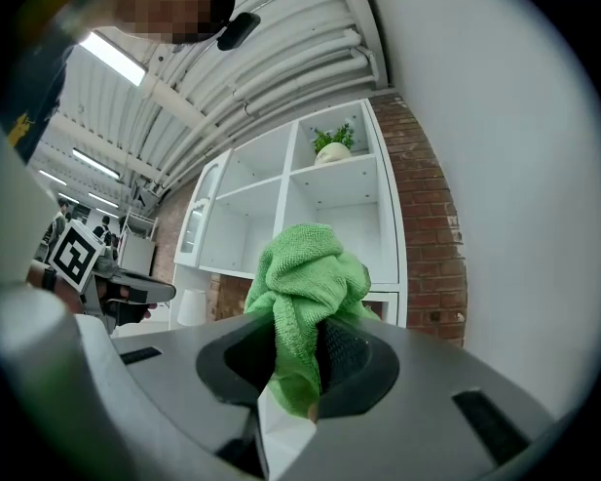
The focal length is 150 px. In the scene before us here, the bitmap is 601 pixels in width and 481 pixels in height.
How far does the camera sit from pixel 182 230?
70.8 cm

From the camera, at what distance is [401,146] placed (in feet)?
1.96

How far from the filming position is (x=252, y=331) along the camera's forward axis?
7.0 centimetres

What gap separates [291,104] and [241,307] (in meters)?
1.50

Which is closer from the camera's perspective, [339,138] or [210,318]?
[339,138]

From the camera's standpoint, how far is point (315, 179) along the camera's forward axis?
443 millimetres

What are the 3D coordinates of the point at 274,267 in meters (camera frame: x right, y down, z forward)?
(-0.017, 0.018, 0.096)

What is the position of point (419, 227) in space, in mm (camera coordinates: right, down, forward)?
(473, -49, 490)

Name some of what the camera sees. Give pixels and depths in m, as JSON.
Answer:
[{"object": "bunched green cloth", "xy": [305, 287], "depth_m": 0.090}]

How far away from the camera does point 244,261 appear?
0.76 metres

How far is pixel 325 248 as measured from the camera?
94 mm

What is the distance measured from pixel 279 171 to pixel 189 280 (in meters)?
0.84

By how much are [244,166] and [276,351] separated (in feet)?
3.05

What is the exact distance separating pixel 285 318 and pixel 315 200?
52.3 centimetres

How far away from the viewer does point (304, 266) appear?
0.10 m

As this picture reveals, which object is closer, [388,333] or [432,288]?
[388,333]

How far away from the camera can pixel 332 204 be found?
582 millimetres

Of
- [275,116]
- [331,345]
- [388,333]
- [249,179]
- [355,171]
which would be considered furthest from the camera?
[275,116]
